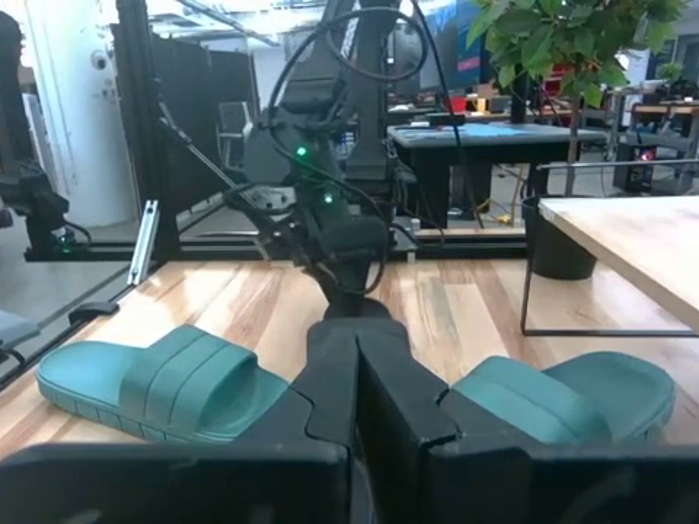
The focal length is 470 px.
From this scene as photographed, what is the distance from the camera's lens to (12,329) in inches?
18.35

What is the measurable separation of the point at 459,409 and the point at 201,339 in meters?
0.372

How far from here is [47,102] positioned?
3237 mm

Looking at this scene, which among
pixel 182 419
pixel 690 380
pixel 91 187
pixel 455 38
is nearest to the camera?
pixel 182 419

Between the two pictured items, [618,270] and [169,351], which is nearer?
[618,270]

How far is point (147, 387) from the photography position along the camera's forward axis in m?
0.353

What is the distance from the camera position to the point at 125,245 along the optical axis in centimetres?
82.6

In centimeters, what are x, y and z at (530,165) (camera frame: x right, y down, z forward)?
(44.1, -23.8, 120.5)

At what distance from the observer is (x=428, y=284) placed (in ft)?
2.211

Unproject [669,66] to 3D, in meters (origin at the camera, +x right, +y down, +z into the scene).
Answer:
(2.887, -1.780, 4.552)

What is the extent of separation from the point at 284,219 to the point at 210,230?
0.450 metres

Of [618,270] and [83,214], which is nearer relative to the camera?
[618,270]

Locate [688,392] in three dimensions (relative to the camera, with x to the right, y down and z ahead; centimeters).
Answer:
(29.0, 11.2, 43.1)

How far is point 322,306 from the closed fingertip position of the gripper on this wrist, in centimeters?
50.6

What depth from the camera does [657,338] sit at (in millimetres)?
520

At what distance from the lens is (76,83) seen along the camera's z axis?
3294mm

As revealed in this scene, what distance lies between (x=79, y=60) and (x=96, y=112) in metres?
0.373

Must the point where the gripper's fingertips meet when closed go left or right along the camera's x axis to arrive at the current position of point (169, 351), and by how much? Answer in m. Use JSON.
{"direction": "left", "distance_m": 0.150}

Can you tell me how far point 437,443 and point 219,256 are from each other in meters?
0.779

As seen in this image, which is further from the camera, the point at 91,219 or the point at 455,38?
the point at 91,219

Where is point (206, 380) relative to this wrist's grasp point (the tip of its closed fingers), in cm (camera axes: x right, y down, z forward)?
(-11.2, 7.3, 24.9)

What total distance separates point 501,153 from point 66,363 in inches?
39.88

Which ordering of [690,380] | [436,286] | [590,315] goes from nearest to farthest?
[690,380] < [590,315] < [436,286]

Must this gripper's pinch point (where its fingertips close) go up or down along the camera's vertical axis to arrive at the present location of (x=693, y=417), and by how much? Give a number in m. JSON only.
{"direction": "down", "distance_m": 0.104}

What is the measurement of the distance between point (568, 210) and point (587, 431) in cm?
21.1

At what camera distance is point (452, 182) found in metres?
1.177

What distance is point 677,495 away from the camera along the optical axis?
0.039m
